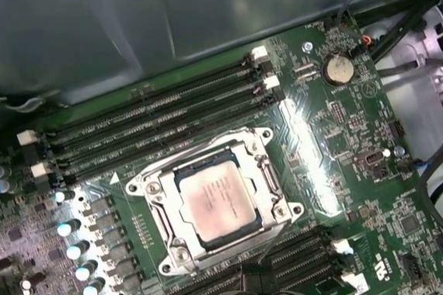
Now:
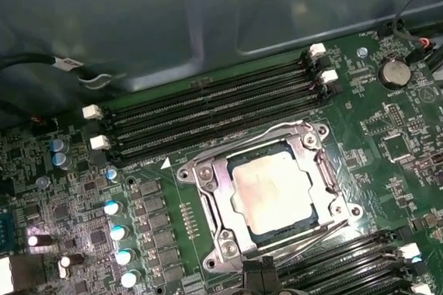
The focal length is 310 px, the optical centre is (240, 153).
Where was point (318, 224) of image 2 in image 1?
[262, 226]
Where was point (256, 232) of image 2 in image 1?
[205, 238]
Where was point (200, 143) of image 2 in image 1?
[147, 155]
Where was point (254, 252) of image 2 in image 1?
[204, 256]
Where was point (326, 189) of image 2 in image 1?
[270, 193]
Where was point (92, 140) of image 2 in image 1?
[32, 168]
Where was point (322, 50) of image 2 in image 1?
[264, 53]
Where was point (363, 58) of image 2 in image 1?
[308, 53]
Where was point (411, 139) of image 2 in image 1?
[351, 136]
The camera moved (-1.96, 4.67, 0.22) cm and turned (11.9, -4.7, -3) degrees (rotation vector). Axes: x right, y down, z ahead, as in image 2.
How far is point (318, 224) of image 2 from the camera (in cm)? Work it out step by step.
In image 1: (262, 226)
Lens distortion: small
With the camera's turn undone = (262, 226) rotated by (-11.9, 4.7, 3) degrees = (285, 301)
Disparity in y = 301 - 224 = 77 px
Pixels from centre = 301 - 153 = 148 px
Depth = (focal length * move down - pixels from centre * move ahead) / disparity = (310 * 4.67 - 148 * 0.22) / 77 = (1447.7 - 32.56) / 77 = 1415.14 / 77 = 18.4 cm
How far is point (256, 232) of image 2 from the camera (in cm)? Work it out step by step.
In image 1: (205, 238)
Lens distortion: small
With the camera's turn undone = (205, 238) rotated by (-11.9, 4.7, 3) degrees = (222, 310)
Disparity in y = 310 - 232 = 78 px
Pixels from centre = 310 - 153 = 157 px
Depth = (focal length * move down - pixels from centre * move ahead) / disparity = (310 * 4.67 - 157 * 0.22) / 78 = (1447.7 - 34.54) / 78 = 1413.16 / 78 = 18.1 cm
